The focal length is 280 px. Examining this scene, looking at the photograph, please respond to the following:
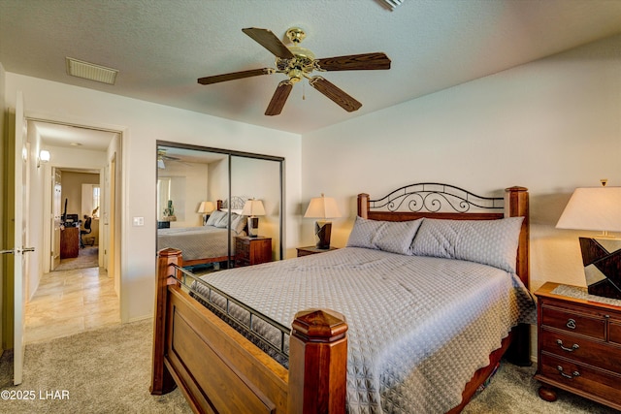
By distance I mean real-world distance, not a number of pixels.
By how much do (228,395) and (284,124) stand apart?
12.1 ft

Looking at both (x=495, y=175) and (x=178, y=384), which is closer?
(x=178, y=384)

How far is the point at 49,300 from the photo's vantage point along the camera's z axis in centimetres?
383

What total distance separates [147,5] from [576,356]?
352 centimetres

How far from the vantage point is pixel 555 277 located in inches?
91.7

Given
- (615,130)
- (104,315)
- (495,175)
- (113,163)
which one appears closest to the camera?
(615,130)

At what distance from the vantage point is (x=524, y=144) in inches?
99.0

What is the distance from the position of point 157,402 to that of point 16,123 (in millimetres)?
2228

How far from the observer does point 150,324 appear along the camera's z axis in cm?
308

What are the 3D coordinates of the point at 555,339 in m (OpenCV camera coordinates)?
(1.64, 0.89, 1.90)

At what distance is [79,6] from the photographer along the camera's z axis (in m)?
1.78

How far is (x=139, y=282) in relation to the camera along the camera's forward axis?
10.6ft

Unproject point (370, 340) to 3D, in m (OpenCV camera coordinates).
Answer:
(0.23, 0.50, 1.07)

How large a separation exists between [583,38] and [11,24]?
410 cm

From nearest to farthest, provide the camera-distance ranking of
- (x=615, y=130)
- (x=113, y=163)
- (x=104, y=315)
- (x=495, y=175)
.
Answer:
(x=615, y=130) → (x=495, y=175) → (x=104, y=315) → (x=113, y=163)

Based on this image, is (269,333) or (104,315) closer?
(269,333)

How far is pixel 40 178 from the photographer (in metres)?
4.73

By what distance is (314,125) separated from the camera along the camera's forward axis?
14.3ft

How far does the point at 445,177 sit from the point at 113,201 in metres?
4.91

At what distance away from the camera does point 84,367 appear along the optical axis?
7.38 ft

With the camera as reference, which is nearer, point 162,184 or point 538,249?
point 538,249

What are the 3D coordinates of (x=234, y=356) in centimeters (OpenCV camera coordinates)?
(-31, 62, 117)

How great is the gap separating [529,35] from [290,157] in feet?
11.0
